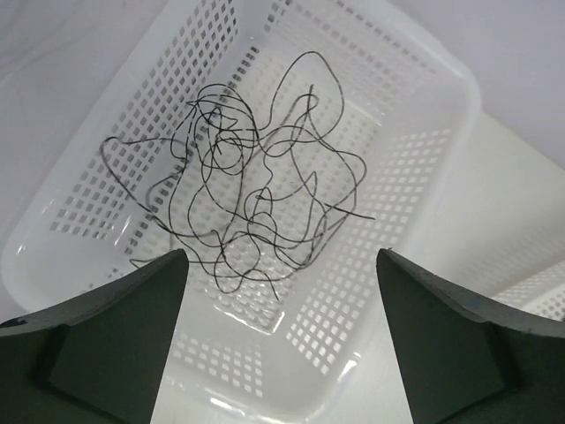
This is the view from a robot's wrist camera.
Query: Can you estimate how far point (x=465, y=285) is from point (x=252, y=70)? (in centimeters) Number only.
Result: 35.5
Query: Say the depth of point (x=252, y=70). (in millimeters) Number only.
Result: 373
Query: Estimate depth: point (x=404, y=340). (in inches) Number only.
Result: 4.7
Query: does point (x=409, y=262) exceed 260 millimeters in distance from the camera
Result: No.
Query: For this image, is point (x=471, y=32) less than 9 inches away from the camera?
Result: No.
